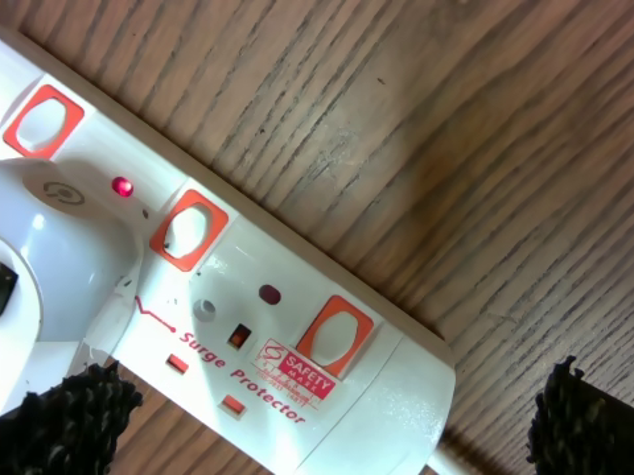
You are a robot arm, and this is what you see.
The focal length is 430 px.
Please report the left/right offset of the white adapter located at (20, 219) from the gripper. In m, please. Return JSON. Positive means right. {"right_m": -0.072}
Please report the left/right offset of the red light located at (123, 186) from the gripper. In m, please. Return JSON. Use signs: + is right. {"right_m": -0.064}
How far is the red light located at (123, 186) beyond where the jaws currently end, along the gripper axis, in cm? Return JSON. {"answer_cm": 5.0}
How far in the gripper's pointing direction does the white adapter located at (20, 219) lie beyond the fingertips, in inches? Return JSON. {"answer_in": 0.7}
